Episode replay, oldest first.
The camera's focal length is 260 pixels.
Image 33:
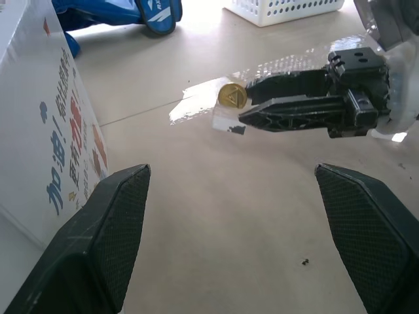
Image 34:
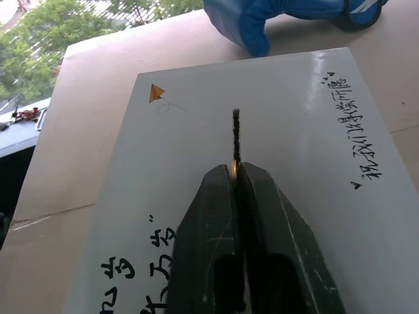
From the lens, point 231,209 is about 6.8 centimetres away.
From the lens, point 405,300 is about 7.5 centimetres away.
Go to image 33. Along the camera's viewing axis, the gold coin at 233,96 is 22.4 centimetres out.
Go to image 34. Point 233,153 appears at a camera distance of 11.9 centimetres.
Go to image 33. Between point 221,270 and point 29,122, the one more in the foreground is point 29,122.
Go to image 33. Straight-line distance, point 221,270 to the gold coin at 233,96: 14.2 centimetres.
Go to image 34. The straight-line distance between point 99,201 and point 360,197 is 11.2 centimetres.
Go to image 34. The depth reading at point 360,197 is 9.7 centimetres.
